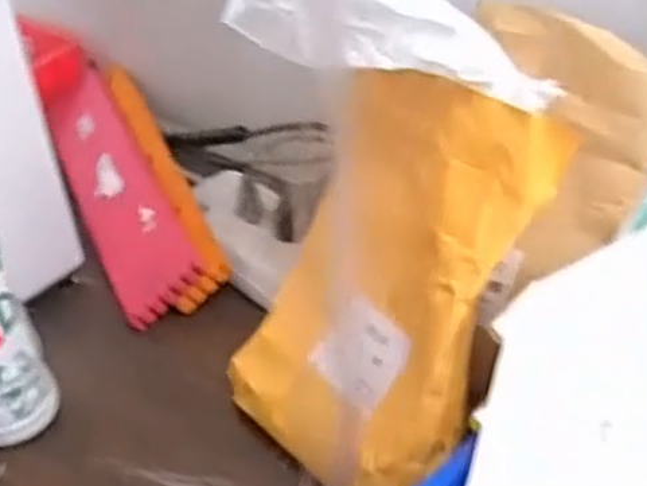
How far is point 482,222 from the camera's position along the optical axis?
1.573 ft

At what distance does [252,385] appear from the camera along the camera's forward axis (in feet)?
1.971

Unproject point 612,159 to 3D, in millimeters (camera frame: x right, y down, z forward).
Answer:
(154, -45, 550)

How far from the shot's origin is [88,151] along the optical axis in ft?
2.863

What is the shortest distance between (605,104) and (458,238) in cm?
12.4

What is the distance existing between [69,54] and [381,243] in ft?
1.838

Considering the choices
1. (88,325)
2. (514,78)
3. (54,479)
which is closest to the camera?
(514,78)

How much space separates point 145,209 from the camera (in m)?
0.764

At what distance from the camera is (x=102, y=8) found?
116.4 centimetres

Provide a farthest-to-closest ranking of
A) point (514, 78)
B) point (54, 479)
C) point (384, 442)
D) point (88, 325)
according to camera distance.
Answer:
point (88, 325), point (54, 479), point (384, 442), point (514, 78)

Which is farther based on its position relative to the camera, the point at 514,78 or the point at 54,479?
the point at 54,479

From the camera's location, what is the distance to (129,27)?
118.1cm

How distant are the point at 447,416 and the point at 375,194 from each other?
132mm

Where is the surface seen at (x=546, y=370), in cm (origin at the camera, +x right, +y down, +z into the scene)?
(10.6, 6.2, 49.0)

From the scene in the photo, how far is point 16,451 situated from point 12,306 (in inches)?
4.45

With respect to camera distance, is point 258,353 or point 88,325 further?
point 88,325

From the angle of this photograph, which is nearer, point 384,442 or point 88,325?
point 384,442

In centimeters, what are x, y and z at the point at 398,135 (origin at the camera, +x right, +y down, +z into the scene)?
(4.0, -6.0, 54.7)

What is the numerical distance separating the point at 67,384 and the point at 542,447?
344 mm

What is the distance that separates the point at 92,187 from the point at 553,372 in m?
0.483

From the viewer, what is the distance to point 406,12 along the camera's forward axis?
469 mm

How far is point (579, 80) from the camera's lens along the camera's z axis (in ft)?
1.790

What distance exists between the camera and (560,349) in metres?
0.499
